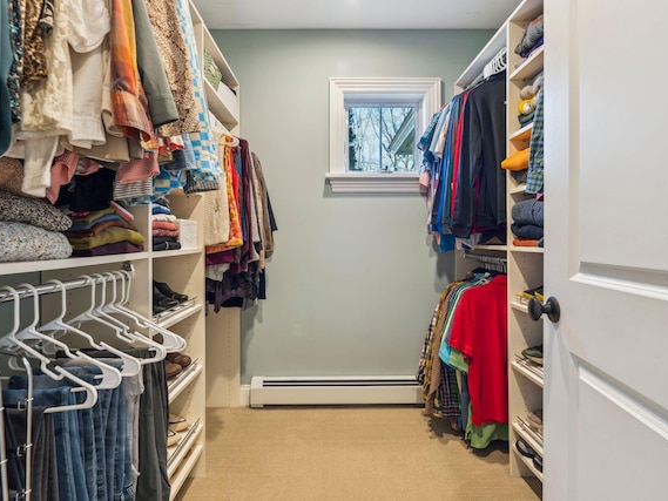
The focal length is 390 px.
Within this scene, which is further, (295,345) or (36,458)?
(295,345)

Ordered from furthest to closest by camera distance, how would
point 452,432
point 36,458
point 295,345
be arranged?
point 295,345
point 452,432
point 36,458

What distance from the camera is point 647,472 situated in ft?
2.01

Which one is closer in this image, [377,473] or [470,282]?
[377,473]

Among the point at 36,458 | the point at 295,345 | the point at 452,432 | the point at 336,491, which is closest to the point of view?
the point at 36,458

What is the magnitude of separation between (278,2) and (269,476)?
249cm

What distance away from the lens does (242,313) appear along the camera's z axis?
253cm

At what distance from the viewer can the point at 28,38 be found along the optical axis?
2.17 feet

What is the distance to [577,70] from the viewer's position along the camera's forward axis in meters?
0.80

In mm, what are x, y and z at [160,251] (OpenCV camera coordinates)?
(-625, 4, 1391)

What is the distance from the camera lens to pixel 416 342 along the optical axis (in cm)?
257

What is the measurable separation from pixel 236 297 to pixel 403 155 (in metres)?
1.48

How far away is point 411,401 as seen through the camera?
2.44m

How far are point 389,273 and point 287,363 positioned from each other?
886mm

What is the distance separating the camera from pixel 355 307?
257 centimetres

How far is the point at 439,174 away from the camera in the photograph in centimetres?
221

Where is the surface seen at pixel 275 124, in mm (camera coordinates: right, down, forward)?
(-381, -814, 2527)

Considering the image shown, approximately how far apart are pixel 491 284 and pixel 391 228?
77 centimetres

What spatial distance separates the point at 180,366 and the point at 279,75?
6.15 ft

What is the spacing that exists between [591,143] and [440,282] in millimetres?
1881

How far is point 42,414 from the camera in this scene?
0.67m

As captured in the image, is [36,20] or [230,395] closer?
[36,20]

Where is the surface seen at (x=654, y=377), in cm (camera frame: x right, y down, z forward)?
(48, 19, 60)
